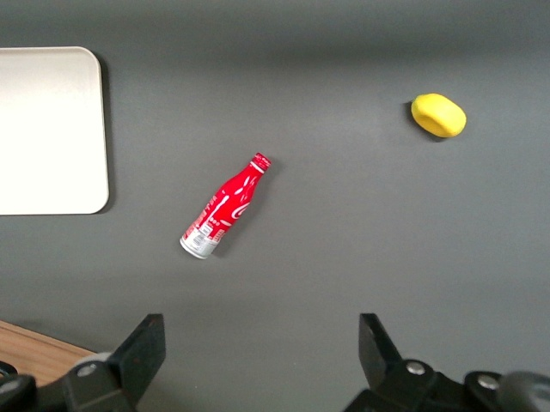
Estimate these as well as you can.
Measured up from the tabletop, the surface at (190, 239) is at 34 mm.
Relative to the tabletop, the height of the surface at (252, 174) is 38 mm.
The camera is 553 mm above the tabletop.
